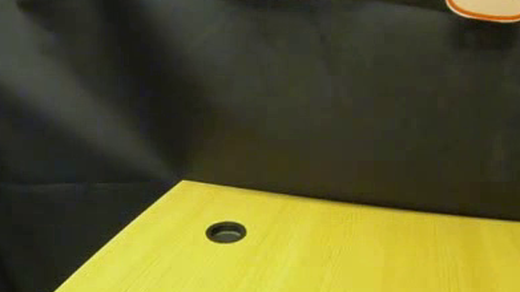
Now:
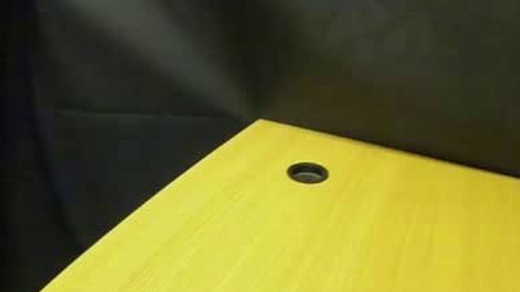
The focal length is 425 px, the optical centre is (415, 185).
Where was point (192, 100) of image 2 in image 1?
[116, 166]
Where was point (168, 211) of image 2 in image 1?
[96, 280]
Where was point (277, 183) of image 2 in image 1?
[197, 244]
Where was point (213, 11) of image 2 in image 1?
[123, 75]
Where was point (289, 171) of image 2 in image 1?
[208, 232]
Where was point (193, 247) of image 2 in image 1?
out of view
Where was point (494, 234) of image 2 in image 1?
[412, 275]
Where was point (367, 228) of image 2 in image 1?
[283, 283]
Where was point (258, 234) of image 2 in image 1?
out of view
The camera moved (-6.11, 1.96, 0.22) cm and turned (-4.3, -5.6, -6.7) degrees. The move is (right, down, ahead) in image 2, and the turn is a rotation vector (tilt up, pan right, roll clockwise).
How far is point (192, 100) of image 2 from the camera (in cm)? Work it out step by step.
Same point in image 1: (116, 166)
Lens distortion: too large to triangulate
Estimated depth ≈ 58.9 cm
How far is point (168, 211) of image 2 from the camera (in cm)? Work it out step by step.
Same point in image 1: (96, 280)
Lens distortion: too large to triangulate
Estimated depth ≈ 40.7 cm
